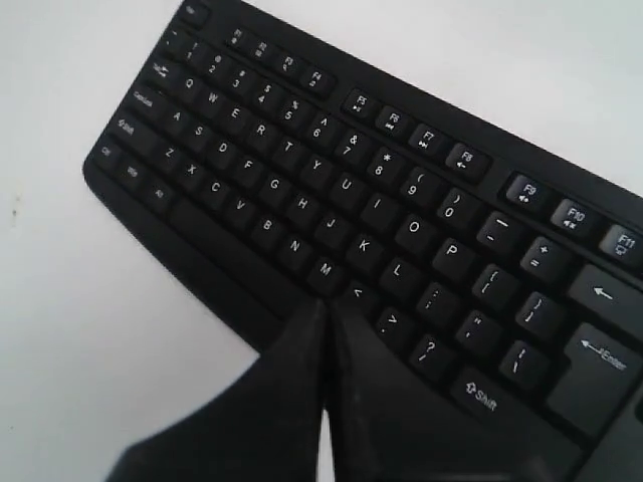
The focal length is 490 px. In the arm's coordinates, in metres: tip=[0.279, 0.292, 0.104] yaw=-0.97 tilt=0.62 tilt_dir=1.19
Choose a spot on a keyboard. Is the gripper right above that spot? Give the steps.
Keyboard: at (286, 176)
Spot straight below the gripper: (403, 335)
Error right in the picture ~ -0.059 m
Error up in the picture ~ 0.075 m
Picture right, in the arm's axes = (cos(yaw), sin(yaw)) = (cos(-0.97), sin(-0.97)) = (0.565, -0.825)
Picture up, in the arm's axes = (-sin(yaw), cos(yaw)) = (0.825, 0.565)
Move = error right * picture right + error up * picture up = -0.059 * (0.565, -0.825) + 0.075 * (0.825, 0.565) = (0.029, 0.091) m
Goal = tip + move = (0.279, 0.292) + (0.029, 0.091) = (0.308, 0.383) m
Length of the move = sqrt(0.029**2 + 0.091**2) = 0.096 m
Lined up (within 0.02 m)? 0.096 >= 0.02, so no
